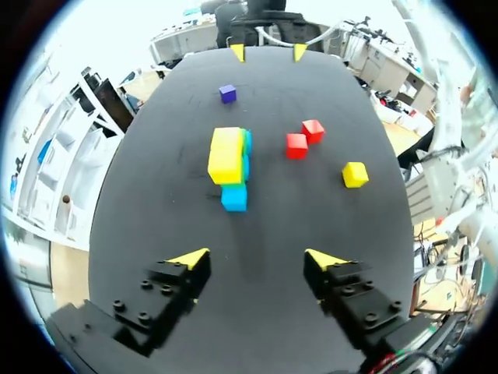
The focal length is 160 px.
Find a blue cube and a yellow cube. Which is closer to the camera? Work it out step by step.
Blue cube: pixel (234, 194), depth ≈ 21.3 cm
Yellow cube: pixel (226, 160), depth ≈ 16.5 cm
Compare the depths: 16.5 < 21.3
Closer: yellow cube
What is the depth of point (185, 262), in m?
0.082
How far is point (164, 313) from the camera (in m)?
0.043
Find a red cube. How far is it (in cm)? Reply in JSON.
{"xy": [296, 140], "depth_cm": 24.6}
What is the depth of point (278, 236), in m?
0.221
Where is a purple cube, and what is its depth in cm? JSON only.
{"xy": [227, 91], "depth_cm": 30.6}
